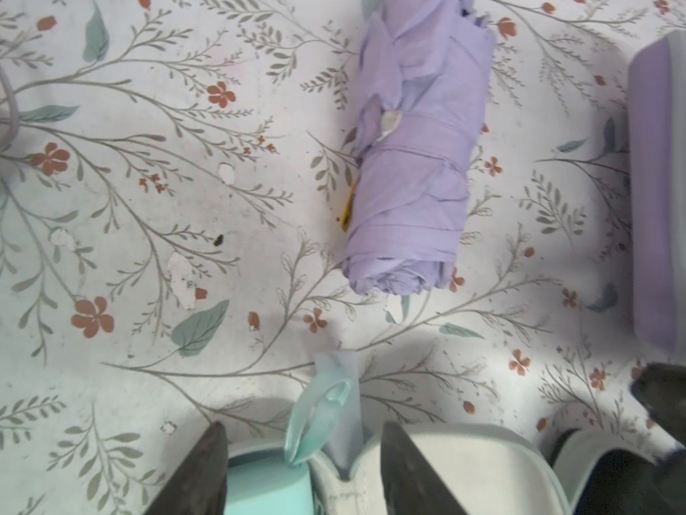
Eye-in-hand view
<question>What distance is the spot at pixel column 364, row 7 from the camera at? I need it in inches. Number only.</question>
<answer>8</answer>
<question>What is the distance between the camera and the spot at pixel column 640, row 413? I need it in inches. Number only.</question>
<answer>8</answer>
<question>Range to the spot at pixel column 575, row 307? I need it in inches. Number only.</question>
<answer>8</answer>
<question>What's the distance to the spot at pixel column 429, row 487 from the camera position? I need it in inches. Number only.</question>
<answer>3</answer>
